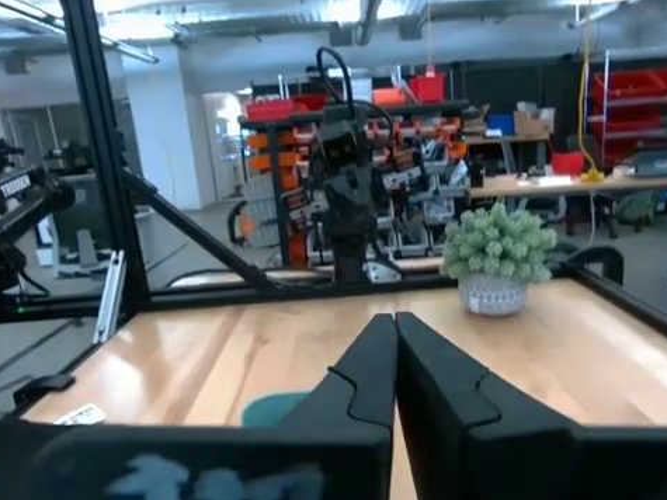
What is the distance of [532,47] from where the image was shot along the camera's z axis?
4.092m

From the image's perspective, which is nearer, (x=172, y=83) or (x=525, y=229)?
(x=525, y=229)

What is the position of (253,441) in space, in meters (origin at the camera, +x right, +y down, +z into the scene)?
(-0.006, 0.015, 0.035)

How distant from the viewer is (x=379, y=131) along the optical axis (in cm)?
211.4

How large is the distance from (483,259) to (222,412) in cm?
35.5

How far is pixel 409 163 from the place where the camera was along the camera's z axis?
2.138m

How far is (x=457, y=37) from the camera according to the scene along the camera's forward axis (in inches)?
165.87

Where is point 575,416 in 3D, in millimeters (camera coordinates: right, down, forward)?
(212, 146, 390)

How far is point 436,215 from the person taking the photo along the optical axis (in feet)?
7.234

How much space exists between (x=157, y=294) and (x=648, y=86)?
406.4 centimetres

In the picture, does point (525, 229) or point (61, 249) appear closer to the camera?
point (525, 229)

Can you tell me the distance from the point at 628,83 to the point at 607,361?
153.00 inches

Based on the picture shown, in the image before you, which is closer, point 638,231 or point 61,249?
point 61,249

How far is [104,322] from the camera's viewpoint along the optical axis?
671mm

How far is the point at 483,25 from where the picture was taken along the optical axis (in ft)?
13.720

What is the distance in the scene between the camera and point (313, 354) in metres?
0.556

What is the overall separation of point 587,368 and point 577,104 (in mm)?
3779

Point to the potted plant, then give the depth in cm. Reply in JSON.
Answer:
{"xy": [497, 252], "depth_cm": 56.2}
